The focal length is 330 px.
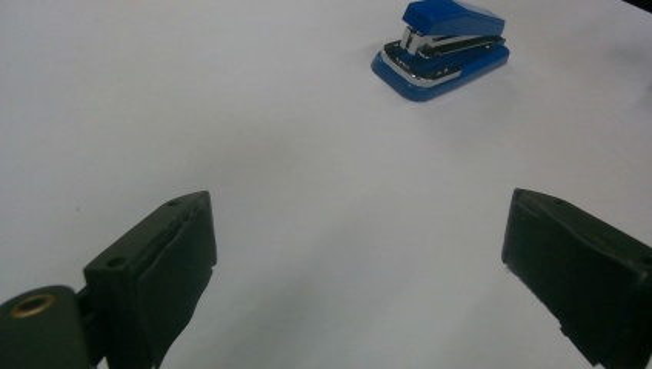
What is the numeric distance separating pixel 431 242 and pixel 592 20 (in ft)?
1.375

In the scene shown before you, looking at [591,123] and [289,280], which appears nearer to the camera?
[289,280]

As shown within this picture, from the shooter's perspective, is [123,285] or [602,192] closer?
[123,285]

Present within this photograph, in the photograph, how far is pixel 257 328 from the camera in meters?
0.141

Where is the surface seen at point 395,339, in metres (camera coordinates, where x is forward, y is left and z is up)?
(0.146, -0.031, -0.068)

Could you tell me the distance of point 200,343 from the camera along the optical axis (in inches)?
5.30

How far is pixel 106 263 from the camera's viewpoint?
6.1 centimetres

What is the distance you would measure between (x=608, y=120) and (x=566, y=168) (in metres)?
0.090

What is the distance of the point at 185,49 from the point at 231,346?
213 mm

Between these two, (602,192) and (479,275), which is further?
(602,192)

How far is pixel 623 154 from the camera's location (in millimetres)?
251

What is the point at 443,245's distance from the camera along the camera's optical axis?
17.9 cm

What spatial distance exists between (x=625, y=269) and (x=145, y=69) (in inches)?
10.39

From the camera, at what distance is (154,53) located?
242 mm

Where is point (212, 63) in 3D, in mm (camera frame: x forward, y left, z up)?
(244, 83, 89)

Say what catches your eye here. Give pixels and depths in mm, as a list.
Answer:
- blue stapler (442, 46): 254 mm

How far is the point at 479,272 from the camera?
0.172 meters

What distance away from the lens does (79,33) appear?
241mm
